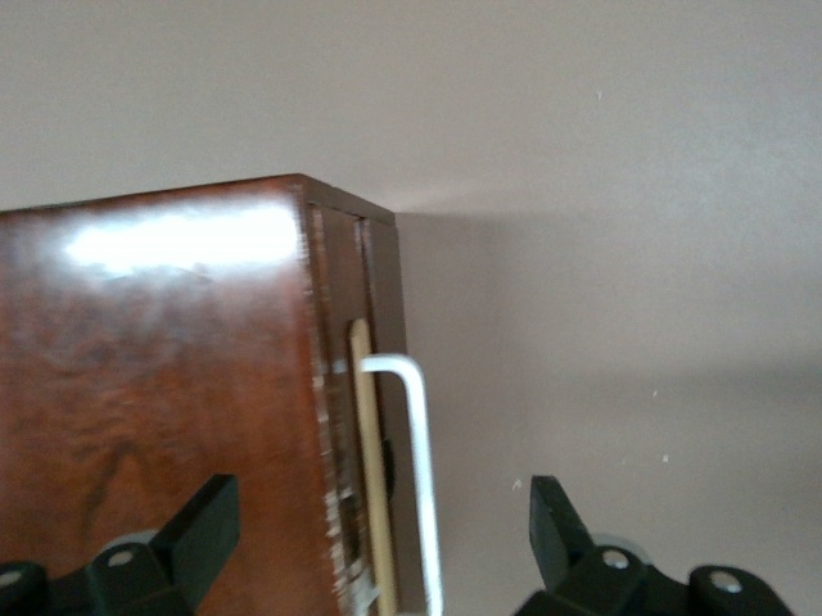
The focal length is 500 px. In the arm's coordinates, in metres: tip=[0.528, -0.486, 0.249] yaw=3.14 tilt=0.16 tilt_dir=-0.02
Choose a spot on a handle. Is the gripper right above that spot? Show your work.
Handle: pixel (403, 366)
Going straight down, the gripper lands at: (426, 413)
Offset right in the image ~ -0.012 m
Offset up in the image ~ 0.025 m
Image right, in the arm's axes = (cos(yaw), sin(yaw)) = (cos(3.14), sin(3.14)) = (-1.000, 0.002)
Image up, in the arm's axes = (-sin(yaw), cos(yaw)) = (-0.002, -1.000)
Move = offset right * image right + offset up * image up = -0.012 * (-1.000, 0.002) + 0.025 * (-0.002, -1.000) = (0.012, -0.025) m
Target = tip + move = (0.528, -0.486) + (0.012, -0.025) = (0.540, -0.511) m
Length of the move = sqrt(0.012**2 + (-0.025)**2) = 0.028 m
Lined up (within 0.02 m)? 0.028 >= 0.02, so no
